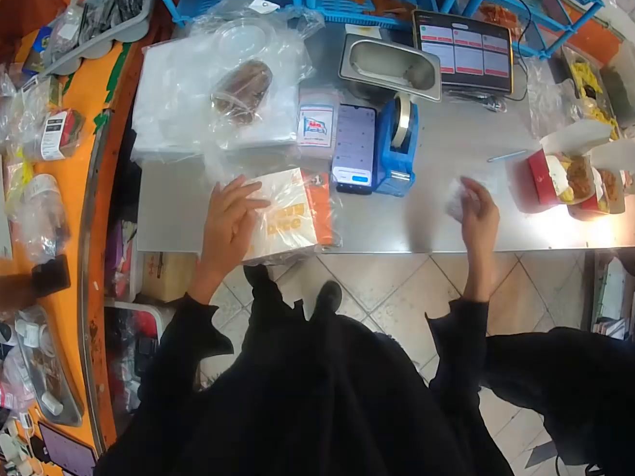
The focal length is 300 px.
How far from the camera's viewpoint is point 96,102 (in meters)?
0.510

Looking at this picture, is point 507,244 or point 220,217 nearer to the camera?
point 220,217

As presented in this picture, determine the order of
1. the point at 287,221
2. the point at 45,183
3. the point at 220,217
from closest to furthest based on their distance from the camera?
1. the point at 220,217
2. the point at 287,221
3. the point at 45,183

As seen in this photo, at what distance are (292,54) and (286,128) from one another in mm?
165

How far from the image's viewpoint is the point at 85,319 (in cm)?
48.9

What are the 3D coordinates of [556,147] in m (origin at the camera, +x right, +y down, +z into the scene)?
(0.516, -0.191, 0.461)

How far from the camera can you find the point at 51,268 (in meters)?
0.693

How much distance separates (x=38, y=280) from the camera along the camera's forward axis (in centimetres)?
71.3

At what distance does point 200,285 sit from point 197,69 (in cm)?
40.8

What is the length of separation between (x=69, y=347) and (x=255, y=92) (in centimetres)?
66.6

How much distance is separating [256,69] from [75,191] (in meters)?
0.472

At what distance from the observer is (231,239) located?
350 mm

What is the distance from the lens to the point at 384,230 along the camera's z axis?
23.80 inches

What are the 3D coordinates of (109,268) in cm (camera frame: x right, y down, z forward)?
(-71.2, 10.6, 83.8)

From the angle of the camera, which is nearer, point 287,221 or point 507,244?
point 287,221

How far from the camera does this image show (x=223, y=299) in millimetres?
1270

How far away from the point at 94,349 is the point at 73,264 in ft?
0.674

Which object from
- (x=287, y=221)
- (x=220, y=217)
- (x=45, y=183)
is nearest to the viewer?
(x=220, y=217)

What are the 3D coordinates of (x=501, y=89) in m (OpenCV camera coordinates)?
(0.420, -0.330, 0.515)

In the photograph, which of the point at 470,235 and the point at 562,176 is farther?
the point at 562,176

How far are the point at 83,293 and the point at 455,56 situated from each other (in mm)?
942

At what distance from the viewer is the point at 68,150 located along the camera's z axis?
47.3cm

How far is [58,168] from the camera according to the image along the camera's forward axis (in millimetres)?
487
